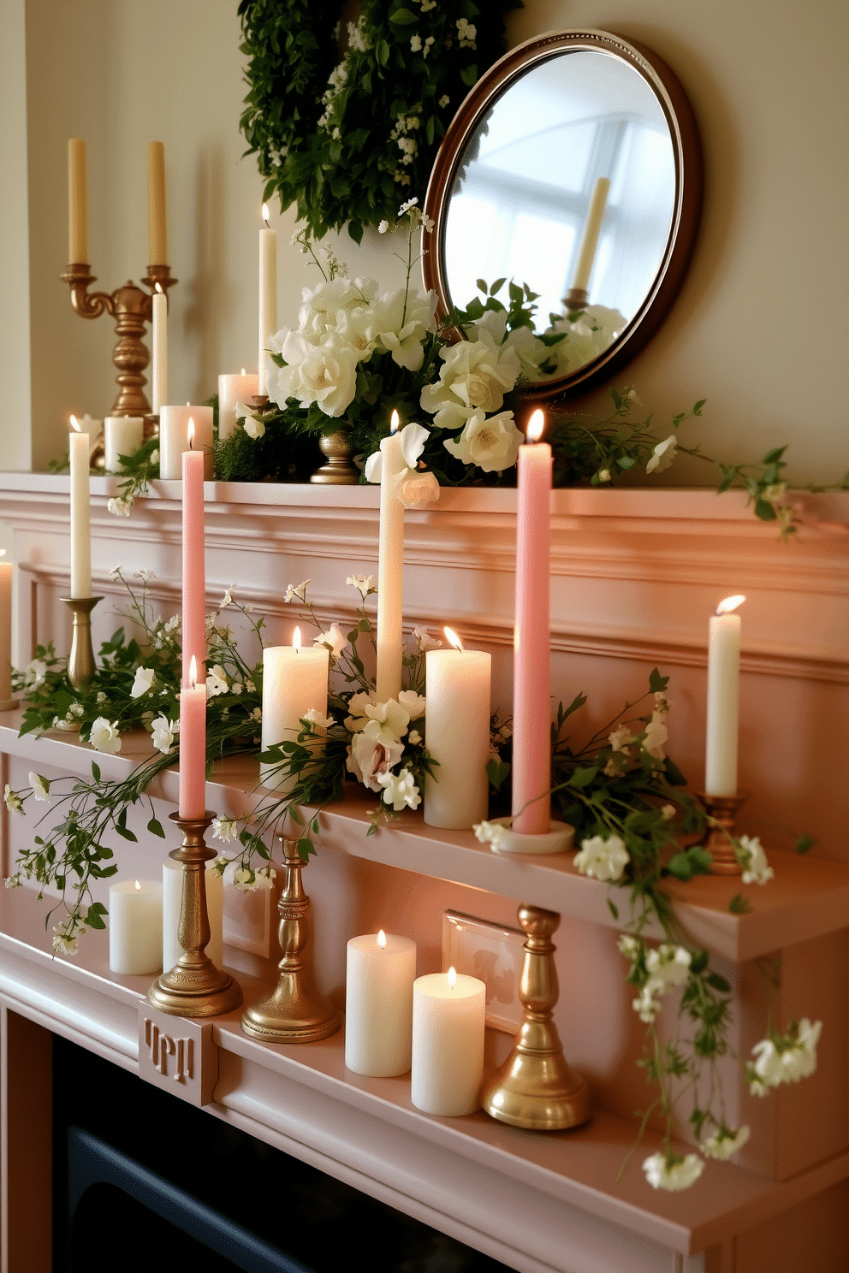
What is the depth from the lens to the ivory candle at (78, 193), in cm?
152.0
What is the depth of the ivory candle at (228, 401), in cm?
124.9
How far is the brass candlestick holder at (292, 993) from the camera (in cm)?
110.4
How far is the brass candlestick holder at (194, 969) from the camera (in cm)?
115.1
